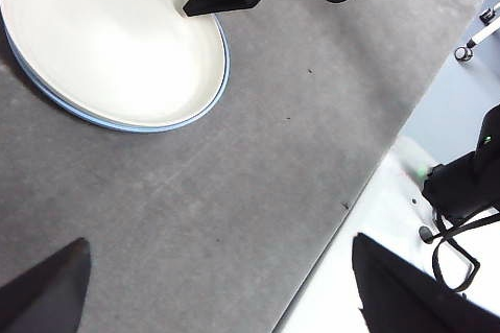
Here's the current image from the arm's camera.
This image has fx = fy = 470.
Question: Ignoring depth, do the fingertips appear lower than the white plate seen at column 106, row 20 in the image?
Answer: yes

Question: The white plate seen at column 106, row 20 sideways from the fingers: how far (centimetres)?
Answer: left: 10.9 cm

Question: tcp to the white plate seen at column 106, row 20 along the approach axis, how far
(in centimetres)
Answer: 34.5 cm

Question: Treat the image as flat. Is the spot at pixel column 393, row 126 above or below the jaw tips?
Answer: above

